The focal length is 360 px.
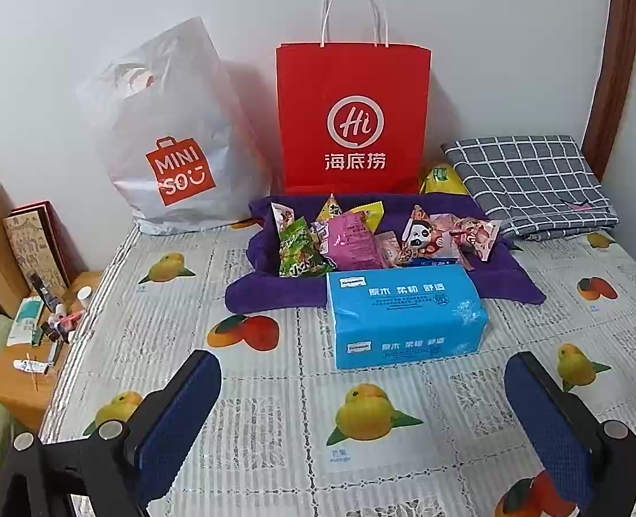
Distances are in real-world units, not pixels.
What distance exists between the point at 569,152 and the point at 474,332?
555 mm

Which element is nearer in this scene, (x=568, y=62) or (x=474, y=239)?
(x=474, y=239)

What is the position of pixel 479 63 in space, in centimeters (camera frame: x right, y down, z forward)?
(28.8, -36.3, 53.8)

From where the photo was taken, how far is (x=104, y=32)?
1.479 feet

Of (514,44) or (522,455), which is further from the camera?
(514,44)

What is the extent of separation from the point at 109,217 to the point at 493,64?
84.7 centimetres

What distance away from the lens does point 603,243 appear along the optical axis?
1.629ft

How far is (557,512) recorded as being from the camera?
0.19m

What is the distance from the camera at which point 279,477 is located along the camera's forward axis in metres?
0.26

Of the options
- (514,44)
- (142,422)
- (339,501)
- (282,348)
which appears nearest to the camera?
(142,422)

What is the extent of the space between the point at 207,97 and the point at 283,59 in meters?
0.12

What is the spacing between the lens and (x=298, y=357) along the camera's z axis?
1.187ft

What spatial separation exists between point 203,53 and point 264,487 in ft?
1.63

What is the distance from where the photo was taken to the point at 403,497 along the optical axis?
0.23 metres

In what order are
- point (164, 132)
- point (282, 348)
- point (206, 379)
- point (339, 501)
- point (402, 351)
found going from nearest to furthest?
point (206, 379), point (339, 501), point (402, 351), point (282, 348), point (164, 132)

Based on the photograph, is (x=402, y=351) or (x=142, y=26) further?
(x=142, y=26)

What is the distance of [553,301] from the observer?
0.40 metres

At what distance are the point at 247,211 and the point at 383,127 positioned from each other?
249 mm

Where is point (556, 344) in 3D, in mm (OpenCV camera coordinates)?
(274, 103, 340)

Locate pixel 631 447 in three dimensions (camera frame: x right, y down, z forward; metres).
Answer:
(0.067, 0.043, 0.047)

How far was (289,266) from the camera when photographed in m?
0.42

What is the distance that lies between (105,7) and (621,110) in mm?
1053

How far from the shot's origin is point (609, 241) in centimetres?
49.8
